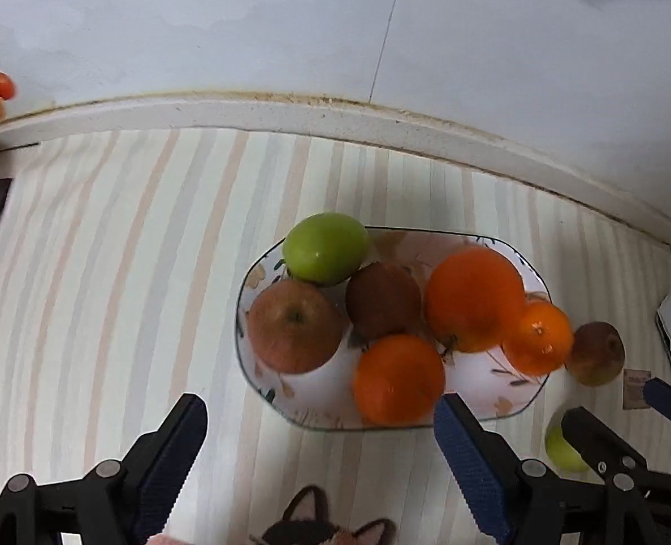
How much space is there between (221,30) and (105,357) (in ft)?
0.984

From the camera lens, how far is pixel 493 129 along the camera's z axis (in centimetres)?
31.4

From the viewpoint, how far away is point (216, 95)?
0.302 m

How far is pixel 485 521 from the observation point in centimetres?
6.5

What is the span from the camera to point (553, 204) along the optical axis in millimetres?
356

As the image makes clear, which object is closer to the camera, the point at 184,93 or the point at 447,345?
the point at 447,345

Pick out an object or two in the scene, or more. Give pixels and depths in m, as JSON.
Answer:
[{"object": "red-green apple", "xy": [596, 353], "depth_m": 0.249}, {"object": "patterned plate", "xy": [496, 400], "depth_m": 0.256}, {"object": "brown fruit", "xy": [383, 299], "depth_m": 0.234}, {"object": "red apple", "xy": [294, 327], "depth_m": 0.207}, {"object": "green apple", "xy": [326, 247], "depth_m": 0.234}]

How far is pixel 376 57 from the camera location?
25.8 cm

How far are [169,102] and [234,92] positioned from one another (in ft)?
0.230

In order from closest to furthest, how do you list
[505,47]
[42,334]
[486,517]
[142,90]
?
[486,517]
[505,47]
[42,334]
[142,90]

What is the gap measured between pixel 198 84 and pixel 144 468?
340 mm

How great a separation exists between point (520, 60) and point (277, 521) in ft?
1.412

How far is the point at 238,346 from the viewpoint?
238 millimetres

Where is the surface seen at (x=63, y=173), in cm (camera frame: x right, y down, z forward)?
(-31.6, -12.6, 30.4)

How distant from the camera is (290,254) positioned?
0.238 metres

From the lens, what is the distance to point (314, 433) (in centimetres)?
25.0

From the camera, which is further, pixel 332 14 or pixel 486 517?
pixel 332 14

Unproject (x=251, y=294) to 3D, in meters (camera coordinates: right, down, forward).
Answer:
(-0.063, 0.016, 0.257)
